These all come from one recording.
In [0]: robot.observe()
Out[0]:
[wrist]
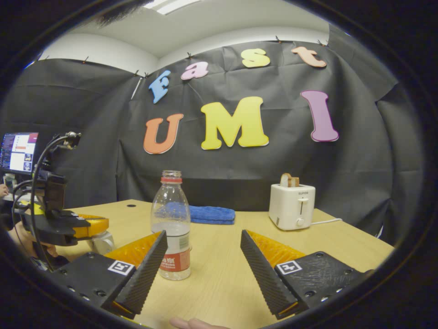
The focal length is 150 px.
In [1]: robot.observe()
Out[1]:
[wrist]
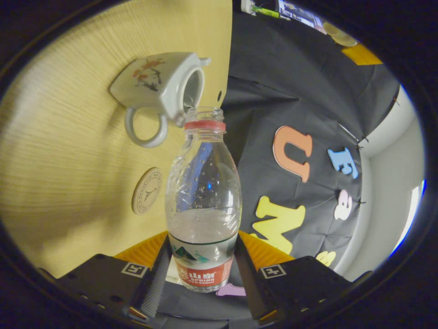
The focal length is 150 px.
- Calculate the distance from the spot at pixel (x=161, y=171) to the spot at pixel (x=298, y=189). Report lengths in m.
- approximately 0.69m
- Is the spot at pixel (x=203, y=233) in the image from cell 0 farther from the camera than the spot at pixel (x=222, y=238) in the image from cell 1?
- yes
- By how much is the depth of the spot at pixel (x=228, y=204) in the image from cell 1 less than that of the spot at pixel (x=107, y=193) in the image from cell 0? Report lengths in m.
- 0.75m
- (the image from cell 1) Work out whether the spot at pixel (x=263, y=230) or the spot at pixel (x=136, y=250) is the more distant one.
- the spot at pixel (x=263, y=230)
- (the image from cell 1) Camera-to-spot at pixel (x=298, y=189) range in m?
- approximately 0.70m
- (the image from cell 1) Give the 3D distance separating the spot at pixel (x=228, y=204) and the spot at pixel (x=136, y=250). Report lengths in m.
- approximately 0.08m
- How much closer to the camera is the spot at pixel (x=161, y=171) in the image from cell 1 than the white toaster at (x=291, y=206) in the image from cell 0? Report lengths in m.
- 0.13m
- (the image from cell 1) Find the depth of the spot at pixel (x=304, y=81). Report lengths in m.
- approximately 0.65m
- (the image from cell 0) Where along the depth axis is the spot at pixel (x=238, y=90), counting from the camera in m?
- approximately 0.80m
